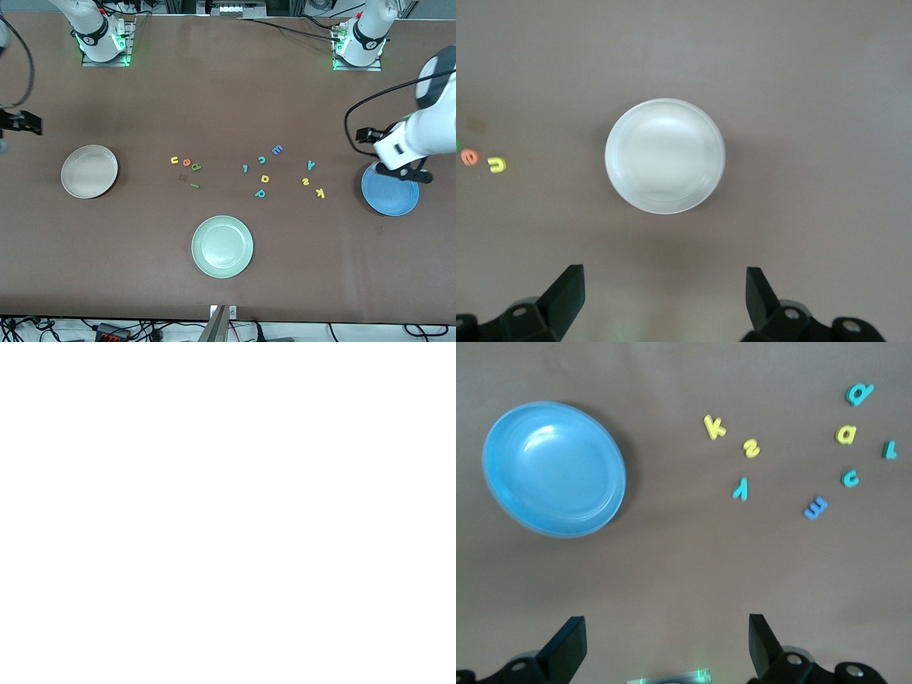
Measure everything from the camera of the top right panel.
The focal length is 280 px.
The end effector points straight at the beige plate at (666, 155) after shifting 21 mm left and 51 mm up.
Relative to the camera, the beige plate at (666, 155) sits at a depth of 481 mm.
